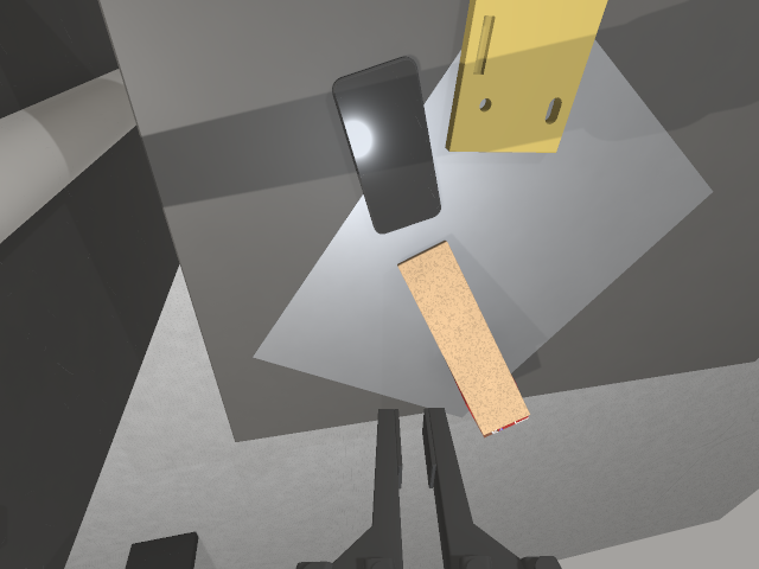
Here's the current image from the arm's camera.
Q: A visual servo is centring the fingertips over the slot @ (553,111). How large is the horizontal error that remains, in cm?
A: 22.2
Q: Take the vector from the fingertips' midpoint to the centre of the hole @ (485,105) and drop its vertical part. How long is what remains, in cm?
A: 15.2
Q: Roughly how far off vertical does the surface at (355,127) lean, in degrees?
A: 90
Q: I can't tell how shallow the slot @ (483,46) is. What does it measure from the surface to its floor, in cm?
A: 0.6
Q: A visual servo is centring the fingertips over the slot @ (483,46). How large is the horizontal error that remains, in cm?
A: 16.0
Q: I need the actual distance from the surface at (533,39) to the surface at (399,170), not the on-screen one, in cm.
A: 15.6
